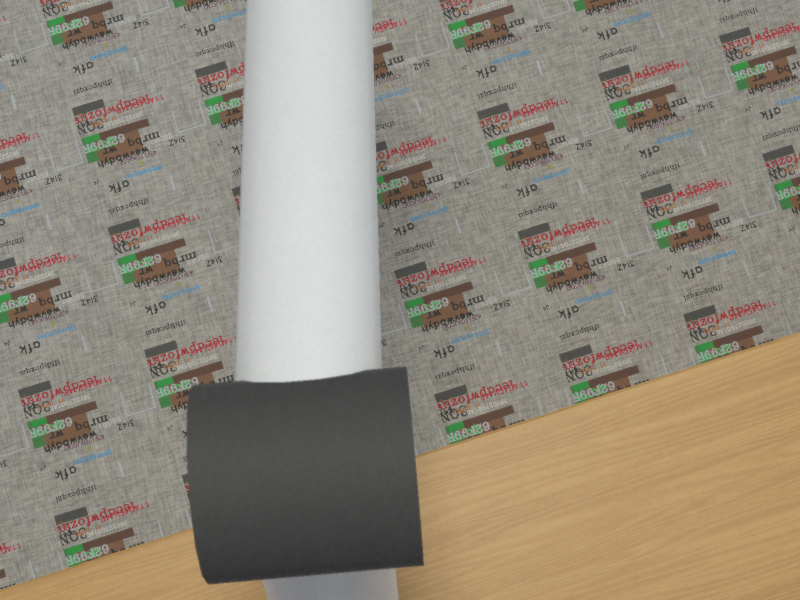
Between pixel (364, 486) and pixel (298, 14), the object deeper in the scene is pixel (298, 14).
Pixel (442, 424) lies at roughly 7 feet from the camera.
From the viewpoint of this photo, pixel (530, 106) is 7 feet away.
